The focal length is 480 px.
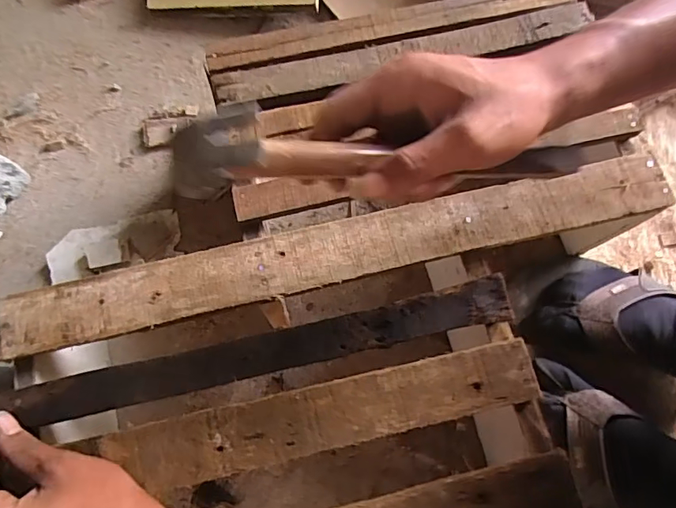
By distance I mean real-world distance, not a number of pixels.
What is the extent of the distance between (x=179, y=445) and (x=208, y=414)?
1.11 inches

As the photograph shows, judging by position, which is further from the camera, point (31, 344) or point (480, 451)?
point (480, 451)

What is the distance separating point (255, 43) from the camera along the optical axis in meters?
0.452

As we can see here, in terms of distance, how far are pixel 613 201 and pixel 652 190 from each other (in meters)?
0.036

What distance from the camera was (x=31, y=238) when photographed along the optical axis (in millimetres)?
552

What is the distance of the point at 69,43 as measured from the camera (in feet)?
2.053

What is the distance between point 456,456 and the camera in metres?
0.503

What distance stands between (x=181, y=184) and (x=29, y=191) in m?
0.179

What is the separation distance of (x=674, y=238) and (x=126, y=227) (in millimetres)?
649

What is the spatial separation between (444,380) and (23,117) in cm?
58.6

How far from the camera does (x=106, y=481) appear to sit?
306mm

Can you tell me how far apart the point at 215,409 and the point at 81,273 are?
28.7cm

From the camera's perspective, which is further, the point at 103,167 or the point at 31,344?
the point at 103,167

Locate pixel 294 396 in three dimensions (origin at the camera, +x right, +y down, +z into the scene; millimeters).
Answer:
(-32, 104, 351)

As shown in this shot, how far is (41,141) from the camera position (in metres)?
0.583

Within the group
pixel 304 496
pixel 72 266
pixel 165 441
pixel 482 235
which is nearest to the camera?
pixel 165 441

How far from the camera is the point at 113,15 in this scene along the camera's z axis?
64.1cm

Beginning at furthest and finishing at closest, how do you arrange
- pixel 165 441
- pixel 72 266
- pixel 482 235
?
1. pixel 72 266
2. pixel 482 235
3. pixel 165 441

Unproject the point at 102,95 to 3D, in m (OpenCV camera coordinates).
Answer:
(-0.301, -0.201, 0.608)

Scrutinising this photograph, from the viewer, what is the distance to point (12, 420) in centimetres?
32.3

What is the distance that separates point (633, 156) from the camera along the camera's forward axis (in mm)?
421

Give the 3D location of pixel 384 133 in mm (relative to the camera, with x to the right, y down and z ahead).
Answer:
(29, -74, 295)

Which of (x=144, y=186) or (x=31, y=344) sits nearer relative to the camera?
(x=31, y=344)
